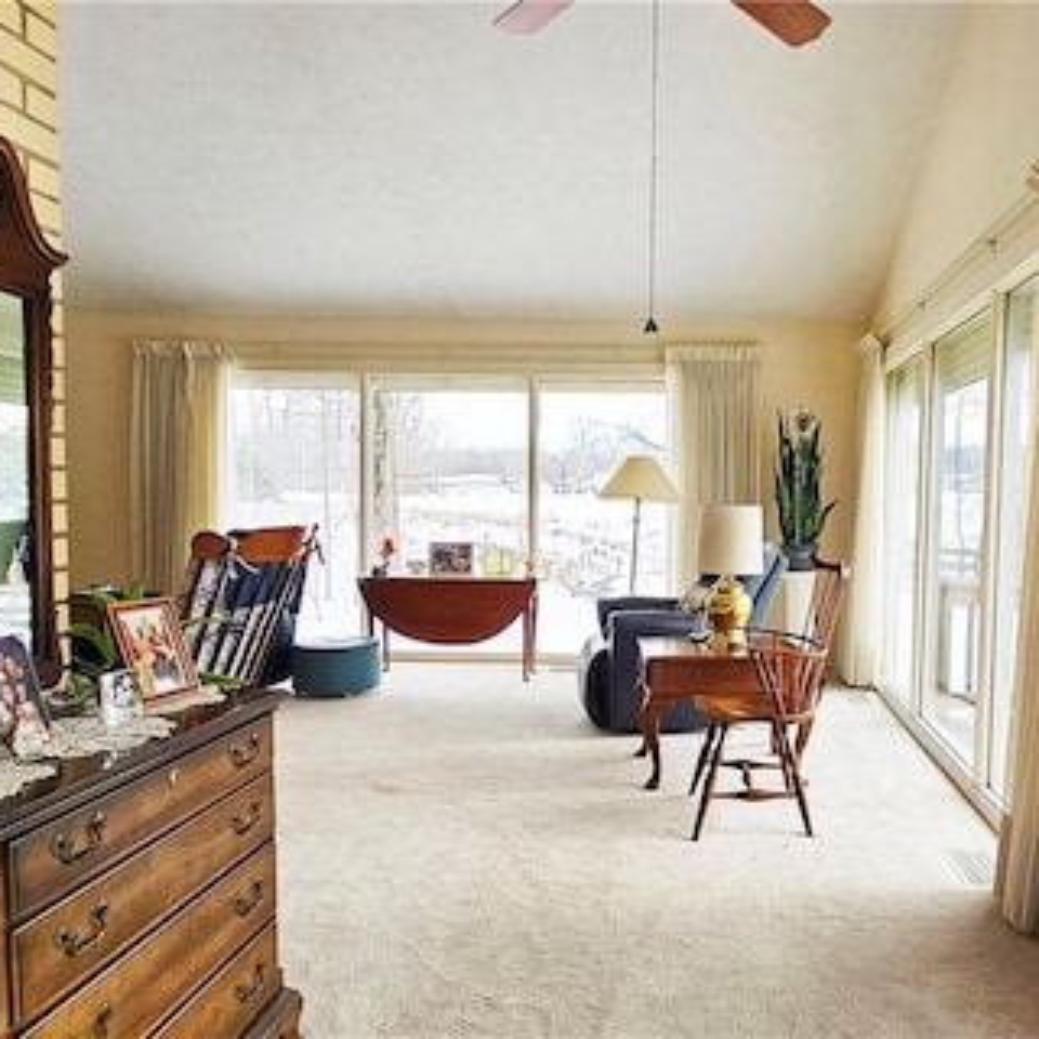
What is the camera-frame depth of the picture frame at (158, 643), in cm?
173.5
